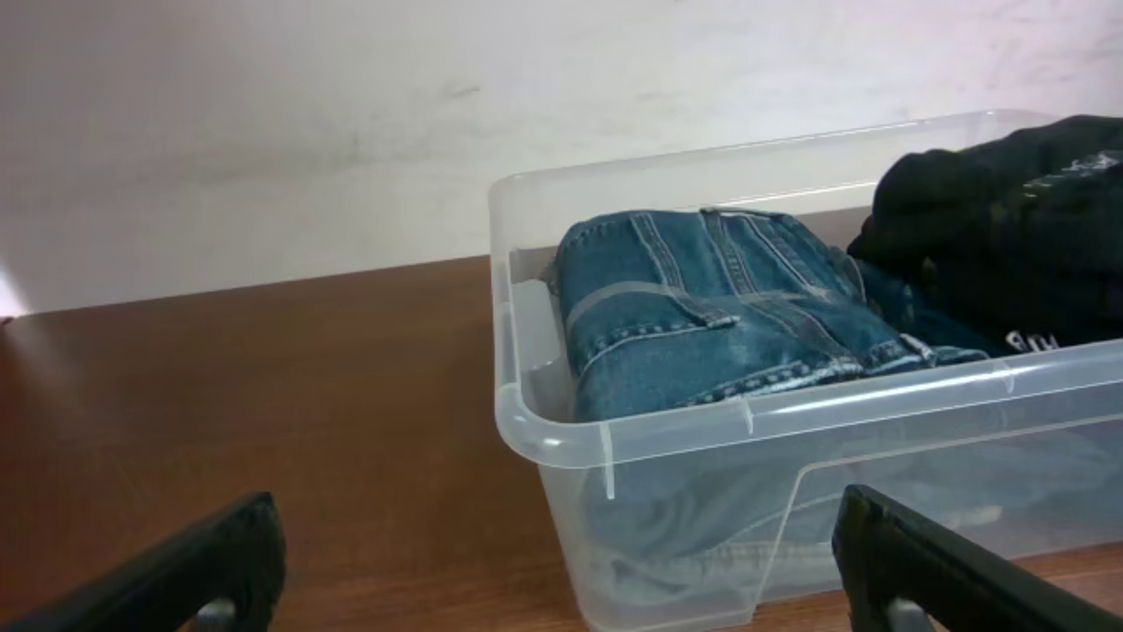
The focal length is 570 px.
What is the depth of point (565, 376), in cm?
26.1
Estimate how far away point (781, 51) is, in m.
0.553
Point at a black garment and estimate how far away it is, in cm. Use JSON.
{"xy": [992, 227], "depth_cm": 26.7}
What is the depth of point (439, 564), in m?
0.293
